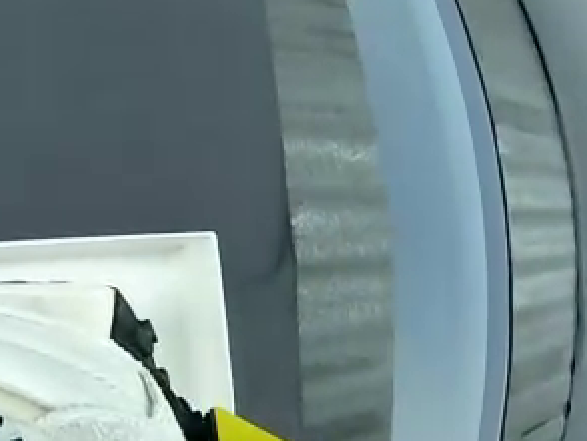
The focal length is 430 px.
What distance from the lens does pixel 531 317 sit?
0.610 m

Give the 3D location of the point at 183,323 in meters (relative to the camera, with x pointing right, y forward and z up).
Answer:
(-0.104, 0.387, -0.099)

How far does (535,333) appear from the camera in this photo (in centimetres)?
61.3

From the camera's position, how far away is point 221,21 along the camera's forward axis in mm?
452

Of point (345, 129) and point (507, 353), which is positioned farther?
point (507, 353)

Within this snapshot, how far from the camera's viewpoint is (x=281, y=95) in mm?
466

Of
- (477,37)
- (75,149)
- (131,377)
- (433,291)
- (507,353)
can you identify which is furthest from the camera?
(433,291)

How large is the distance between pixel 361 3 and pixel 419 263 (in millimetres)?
599

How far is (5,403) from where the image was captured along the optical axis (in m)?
0.056

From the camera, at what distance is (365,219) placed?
0.485 metres

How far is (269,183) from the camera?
44.3 centimetres

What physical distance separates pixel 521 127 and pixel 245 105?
19.89 inches

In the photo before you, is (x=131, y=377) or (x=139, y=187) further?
(x=139, y=187)

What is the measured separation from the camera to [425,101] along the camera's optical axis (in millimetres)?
760

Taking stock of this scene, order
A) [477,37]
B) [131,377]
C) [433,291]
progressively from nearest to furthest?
[131,377], [477,37], [433,291]

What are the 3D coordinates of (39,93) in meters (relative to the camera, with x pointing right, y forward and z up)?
(-0.251, 0.362, 0.137)

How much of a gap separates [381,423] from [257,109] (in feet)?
1.290

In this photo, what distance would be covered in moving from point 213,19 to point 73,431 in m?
0.478

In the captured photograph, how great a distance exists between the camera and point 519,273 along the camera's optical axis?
60.5cm

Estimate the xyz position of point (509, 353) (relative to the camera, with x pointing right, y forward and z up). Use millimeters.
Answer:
(356, 588, -196)

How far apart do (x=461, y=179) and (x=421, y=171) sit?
0.350ft

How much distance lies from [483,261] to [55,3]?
2.314 ft

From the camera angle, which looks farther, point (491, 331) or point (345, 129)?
point (491, 331)
